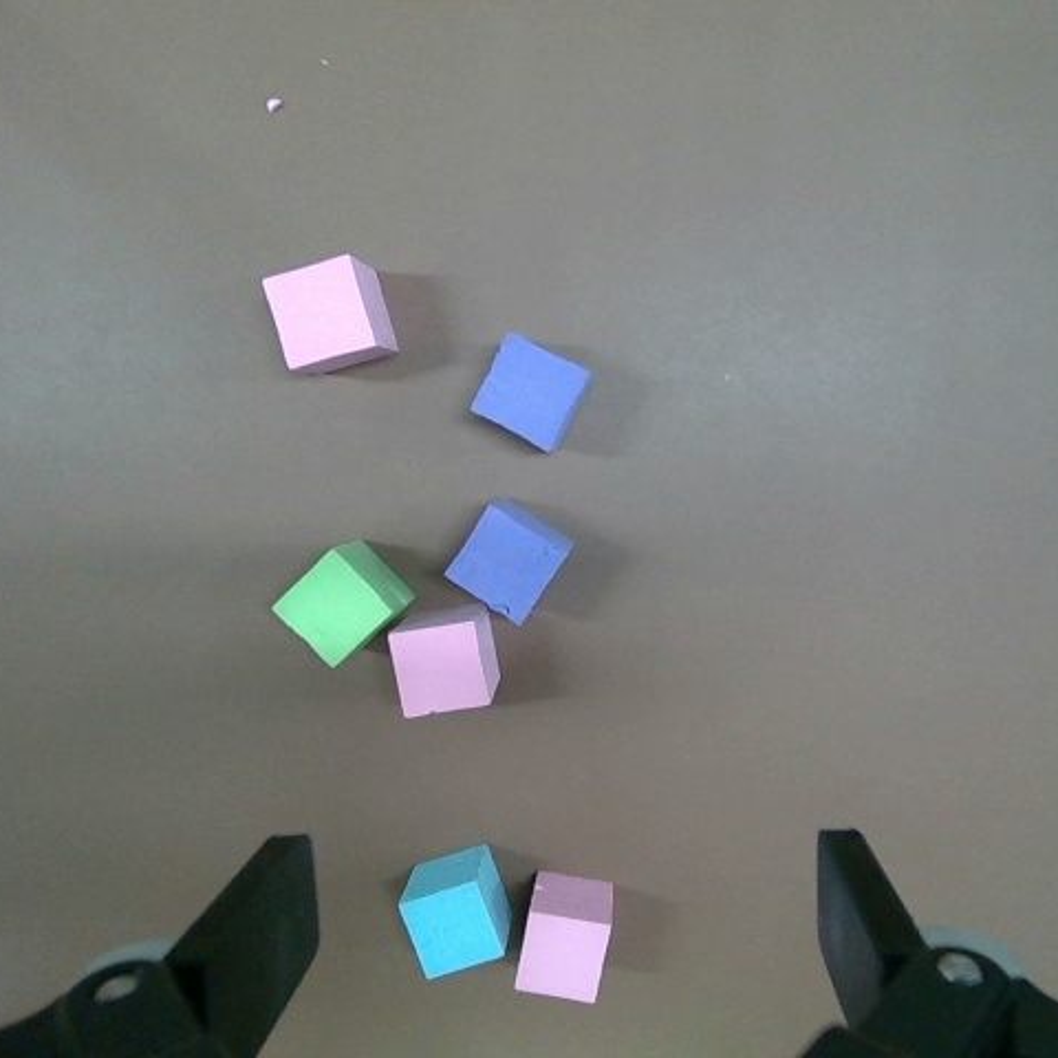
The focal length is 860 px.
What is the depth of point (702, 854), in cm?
65.0
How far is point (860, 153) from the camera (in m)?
0.589
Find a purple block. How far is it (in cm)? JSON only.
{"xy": [534, 386], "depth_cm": 55.6}
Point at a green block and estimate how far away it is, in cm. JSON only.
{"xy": [342, 605], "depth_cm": 57.4}
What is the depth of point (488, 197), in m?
0.597
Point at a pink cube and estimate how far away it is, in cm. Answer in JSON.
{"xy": [327, 303], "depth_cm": 54.6}
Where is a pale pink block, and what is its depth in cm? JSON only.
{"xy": [446, 651], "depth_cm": 57.2}
